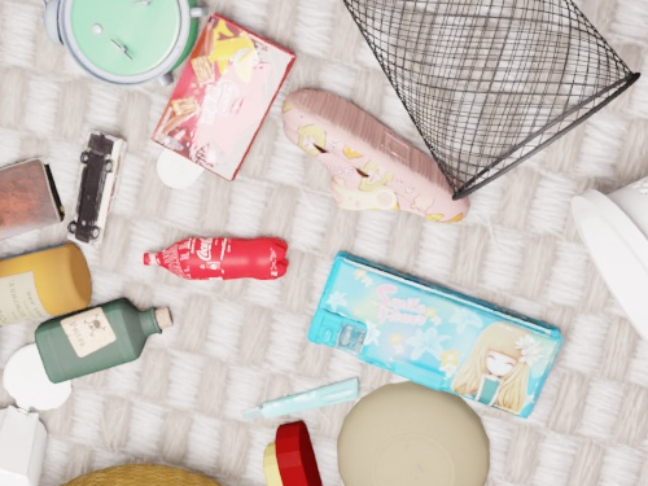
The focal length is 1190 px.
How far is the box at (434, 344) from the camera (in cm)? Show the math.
Edges: (321, 296), (547, 377)
Physical size ≈ 23.0 cm
Size in the image = √((547 - 321)² + (377 - 296)²) = 240 px
Depth = focal length · physical size / size in the image = 1190 · 23.0 / 240 = 114.0 cm
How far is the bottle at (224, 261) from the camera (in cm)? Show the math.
Edges: (142, 258), (288, 259)
Physical size ≈ 14.2 cm
Size in the image = √((288 - 142)² + (259 - 258)²) = 146 px
Depth = focal length · physical size / size in the image = 1190 · 14.2 / 146 = 115.7 cm
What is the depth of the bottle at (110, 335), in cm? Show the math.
Edges: (39, 355), (170, 316)
Physical size ≈ 13.6 cm
Size in the image = √((170 - 39)² + (355 - 316)²) = 137 px
Depth = focal length · physical size / size in the image = 1190 · 13.6 / 137 = 118.1 cm
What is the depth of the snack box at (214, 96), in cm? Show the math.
Edges: (255, 32), (188, 161)
Physical size ≈ 13.6 cm
Size in the image = √((255 - 188)² + (161 - 32)²) = 145 px
Depth = focal length · physical size / size in the image = 1190 · 13.6 / 145 = 111.6 cm
